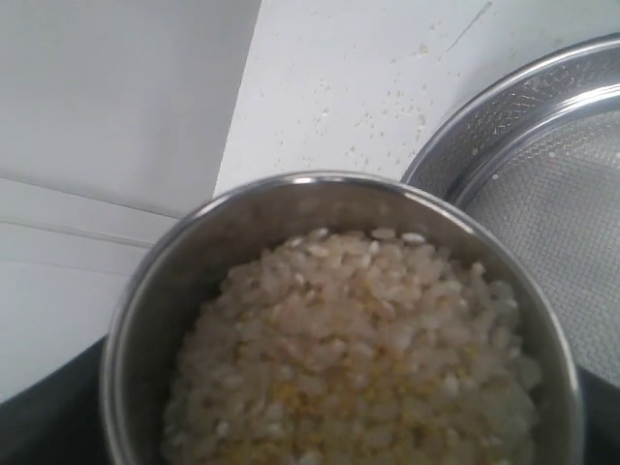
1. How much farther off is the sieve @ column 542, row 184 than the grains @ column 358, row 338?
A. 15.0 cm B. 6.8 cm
A
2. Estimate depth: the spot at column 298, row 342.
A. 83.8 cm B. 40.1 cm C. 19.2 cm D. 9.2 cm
D
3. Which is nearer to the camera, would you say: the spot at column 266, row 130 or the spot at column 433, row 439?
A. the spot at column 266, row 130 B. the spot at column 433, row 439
B
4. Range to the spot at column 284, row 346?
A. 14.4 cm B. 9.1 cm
B
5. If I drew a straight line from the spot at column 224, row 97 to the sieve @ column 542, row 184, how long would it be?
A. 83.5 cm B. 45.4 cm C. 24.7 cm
A
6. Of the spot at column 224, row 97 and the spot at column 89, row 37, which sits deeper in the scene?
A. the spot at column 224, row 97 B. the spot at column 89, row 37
A
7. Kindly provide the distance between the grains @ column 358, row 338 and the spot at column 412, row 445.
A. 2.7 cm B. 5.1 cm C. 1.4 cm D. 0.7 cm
A
